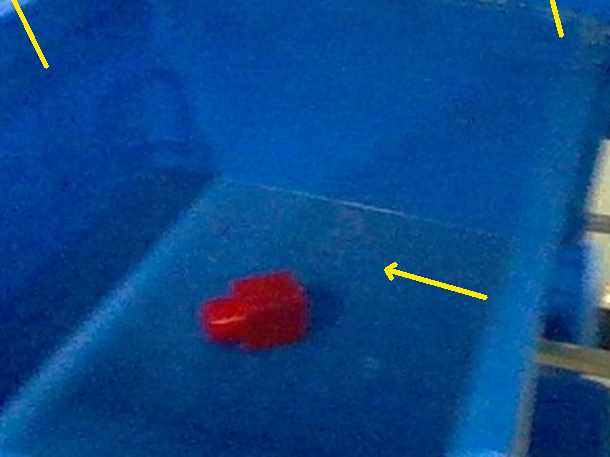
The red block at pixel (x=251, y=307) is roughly 0.043 meters across.
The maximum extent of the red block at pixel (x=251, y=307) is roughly 0.064 meters.
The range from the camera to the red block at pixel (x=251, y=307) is 0.491 meters.
